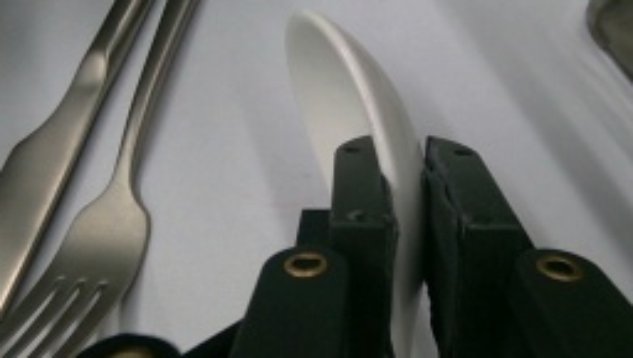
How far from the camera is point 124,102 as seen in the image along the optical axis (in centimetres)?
16.7

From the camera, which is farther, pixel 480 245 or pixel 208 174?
pixel 208 174

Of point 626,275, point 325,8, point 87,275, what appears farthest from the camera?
point 325,8

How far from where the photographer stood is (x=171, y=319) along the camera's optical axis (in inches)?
5.31

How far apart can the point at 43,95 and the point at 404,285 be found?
141 mm

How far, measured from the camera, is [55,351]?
13.6 cm

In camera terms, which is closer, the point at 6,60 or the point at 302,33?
the point at 302,33

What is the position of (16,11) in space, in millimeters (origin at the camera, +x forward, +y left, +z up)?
(194, 107, 60)

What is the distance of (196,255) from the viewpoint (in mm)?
141

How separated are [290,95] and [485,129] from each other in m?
0.057

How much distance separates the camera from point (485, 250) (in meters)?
0.070

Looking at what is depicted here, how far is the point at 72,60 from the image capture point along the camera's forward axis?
17.8cm

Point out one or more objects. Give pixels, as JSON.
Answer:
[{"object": "white spoon", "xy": [349, 85]}]

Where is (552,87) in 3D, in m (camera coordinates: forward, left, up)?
(0.143, -0.065, 0.025)

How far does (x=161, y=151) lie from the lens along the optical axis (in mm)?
157

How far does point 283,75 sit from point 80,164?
64 mm

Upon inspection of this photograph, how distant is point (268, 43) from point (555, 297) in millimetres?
128

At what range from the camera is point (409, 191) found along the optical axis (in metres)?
0.091
